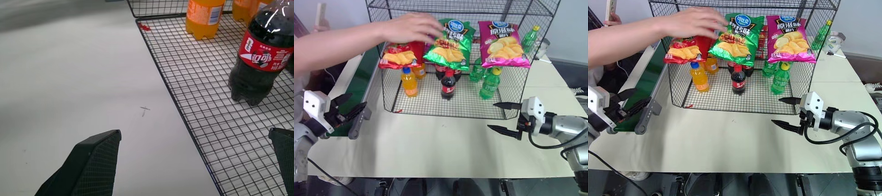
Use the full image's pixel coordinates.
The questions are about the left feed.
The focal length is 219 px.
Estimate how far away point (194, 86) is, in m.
0.325
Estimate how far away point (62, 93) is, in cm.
28.6
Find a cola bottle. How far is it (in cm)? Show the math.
Position in the image: (265, 46)
Opposite edges: (243, 36), (291, 54)
Size in pixels = sqrt((291 - 243)^2 + (54 - 36)^2) = 51 px
True size ≈ 5.8 cm
Distance from the camera = focal length * true size / size in pixels = 219 * 5.8 / 51 = 24.9 cm
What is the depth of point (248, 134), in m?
0.282
